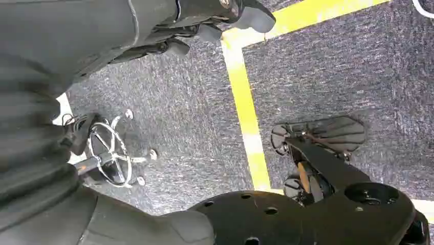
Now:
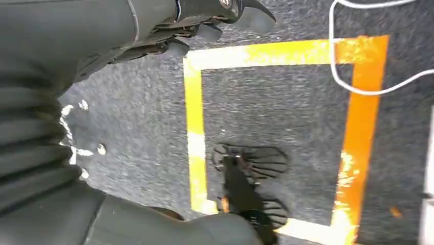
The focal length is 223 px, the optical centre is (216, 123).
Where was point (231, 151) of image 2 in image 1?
[293, 130]
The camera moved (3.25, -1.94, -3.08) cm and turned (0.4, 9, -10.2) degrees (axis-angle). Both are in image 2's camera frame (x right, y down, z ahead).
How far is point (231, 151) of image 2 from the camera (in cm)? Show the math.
In image 1: (293, 130)
Lens distortion: small
Without the rotation = (293, 130) rotated by (-0.4, -9, 10.2) degrees = (253, 141)
Parallax in x = 253 - 231 = 22 px
Pixels from centre = 253 - 216 = 37 px
Depth = (focal length * move right - pixels from centre * move ahead) / parallax = (223 * 3.25 - 37 * (-3.08)) / 22 = (724.75 - (-113.96)) / 22 = 838.71 / 22 = 38.1 cm
